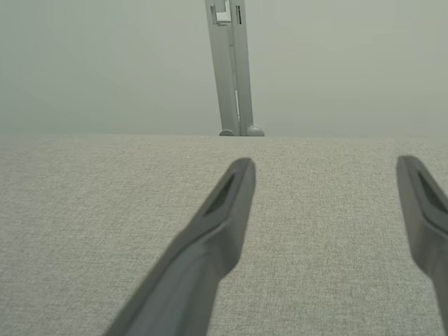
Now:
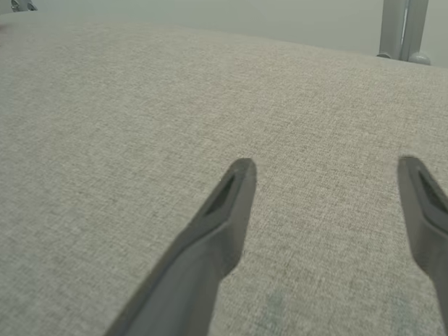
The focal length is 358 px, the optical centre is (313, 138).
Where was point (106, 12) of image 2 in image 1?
out of view
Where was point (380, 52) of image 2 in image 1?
[223, 130]
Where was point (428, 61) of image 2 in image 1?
[261, 131]
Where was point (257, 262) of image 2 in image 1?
[121, 257]
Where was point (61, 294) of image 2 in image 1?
[0, 300]
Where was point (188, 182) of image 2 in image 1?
[72, 231]
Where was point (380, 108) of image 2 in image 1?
[197, 168]
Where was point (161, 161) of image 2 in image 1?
[50, 223]
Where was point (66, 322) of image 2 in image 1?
[8, 310]
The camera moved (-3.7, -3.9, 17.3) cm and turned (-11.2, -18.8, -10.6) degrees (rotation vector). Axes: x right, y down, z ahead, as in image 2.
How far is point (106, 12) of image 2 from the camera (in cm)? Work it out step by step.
Match in image 1: out of view, so can't triangulate
Estimated depth ≈ 85.9 cm
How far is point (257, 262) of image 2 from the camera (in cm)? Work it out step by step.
Match in image 1: (121, 257)
Lens distortion: small
With the camera's turn undone = (121, 257) rotated by (11.2, 18.8, 10.6) degrees = (248, 153)
Disparity in y = 153 − 262 = -109 px
Pixels from centre = 153 − 138 = 15 px
Depth = (focal length × move down − pixels from centre × move ahead) / disparity = (358 × (-3.9) − 15 × 17.3) / (-109) = (-1396.2 − 259.5) / (-109) = -1655.7 / (-109) = 15.2 cm
